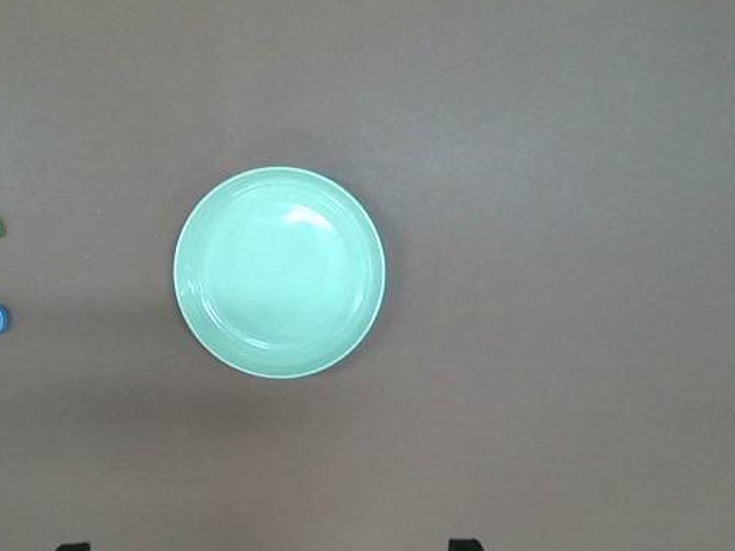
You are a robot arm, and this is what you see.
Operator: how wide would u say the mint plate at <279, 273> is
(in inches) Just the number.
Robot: 7.8
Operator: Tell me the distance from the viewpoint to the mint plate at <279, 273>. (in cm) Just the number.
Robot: 58.4
